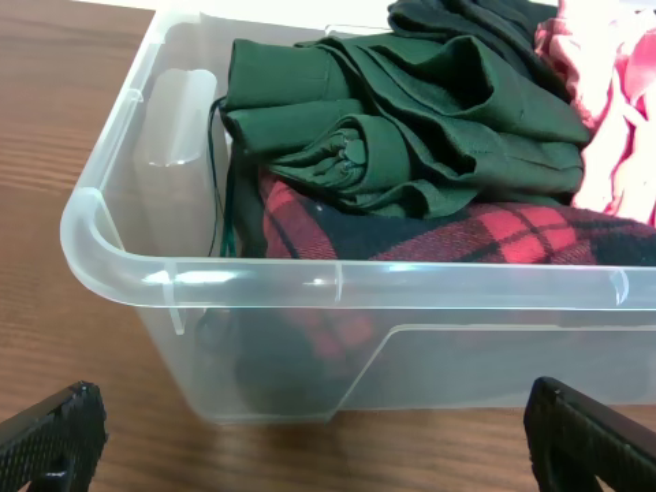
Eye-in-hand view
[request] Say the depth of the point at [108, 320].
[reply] The depth at the point at [108, 320] is 246 millimeters.
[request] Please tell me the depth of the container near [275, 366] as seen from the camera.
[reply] From the lens, the container near [275, 366] is about 171 millimeters away.
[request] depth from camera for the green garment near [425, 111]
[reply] By my estimate, the green garment near [425, 111] is 166 millimeters from the camera.
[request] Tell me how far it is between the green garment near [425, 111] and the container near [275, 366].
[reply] The estimated distance from the container near [275, 366] to the green garment near [425, 111] is 112 millimeters.
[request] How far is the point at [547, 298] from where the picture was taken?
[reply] The point at [547, 298] sits 127 millimeters from the camera.
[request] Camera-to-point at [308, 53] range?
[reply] From where the picture was taken, the point at [308, 53] is about 192 millimeters away.
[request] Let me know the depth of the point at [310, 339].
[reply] The point at [310, 339] is at a depth of 154 millimeters.
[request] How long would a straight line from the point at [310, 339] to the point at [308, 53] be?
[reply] The 3D distance between the point at [310, 339] and the point at [308, 53] comes to 122 millimeters.
